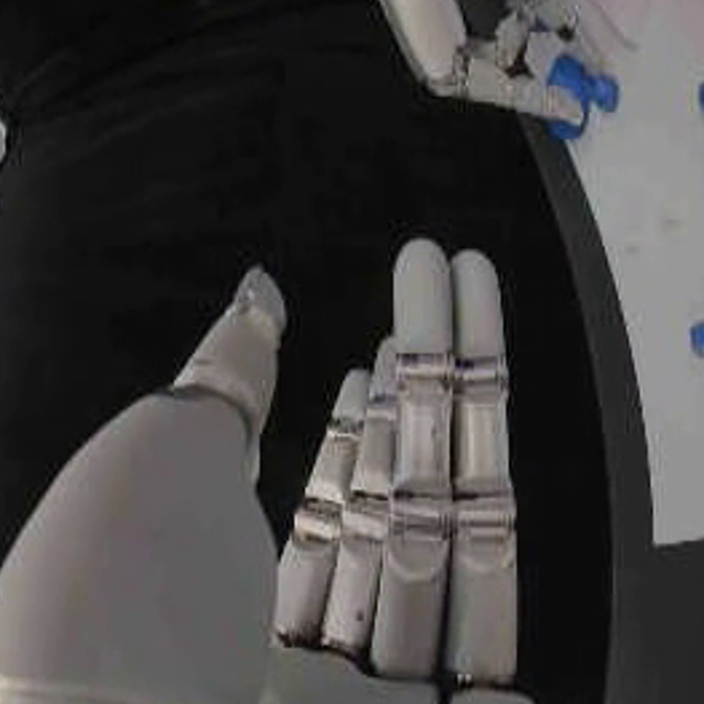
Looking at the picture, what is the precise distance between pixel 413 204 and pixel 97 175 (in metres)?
0.878

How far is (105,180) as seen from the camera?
0.858m

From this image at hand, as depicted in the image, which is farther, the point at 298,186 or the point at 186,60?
the point at 186,60

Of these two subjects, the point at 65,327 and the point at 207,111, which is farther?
the point at 207,111

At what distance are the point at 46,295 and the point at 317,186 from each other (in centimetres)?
70.0

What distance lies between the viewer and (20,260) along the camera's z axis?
0.747m

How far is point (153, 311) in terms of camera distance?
68.8cm

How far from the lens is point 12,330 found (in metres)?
0.654

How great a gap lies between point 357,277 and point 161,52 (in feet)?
3.861

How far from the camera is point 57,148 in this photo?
94.9cm

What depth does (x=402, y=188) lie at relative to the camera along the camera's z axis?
785 millimetres

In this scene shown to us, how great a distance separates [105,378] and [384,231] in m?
0.615

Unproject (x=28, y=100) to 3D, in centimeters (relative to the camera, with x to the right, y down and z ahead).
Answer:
(-120.0, -91.6, 97.7)

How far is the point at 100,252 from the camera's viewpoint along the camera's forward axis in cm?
75.2

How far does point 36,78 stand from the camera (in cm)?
95.0

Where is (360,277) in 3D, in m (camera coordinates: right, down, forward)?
(0.017, -0.113, 0.700)

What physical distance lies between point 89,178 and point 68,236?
19.5 centimetres

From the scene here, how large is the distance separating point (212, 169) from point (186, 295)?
1.022 feet

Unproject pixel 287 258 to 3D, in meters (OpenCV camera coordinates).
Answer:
(-0.124, -0.152, 0.728)

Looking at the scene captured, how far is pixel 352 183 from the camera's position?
0.799m

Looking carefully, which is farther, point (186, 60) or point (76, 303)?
point (186, 60)
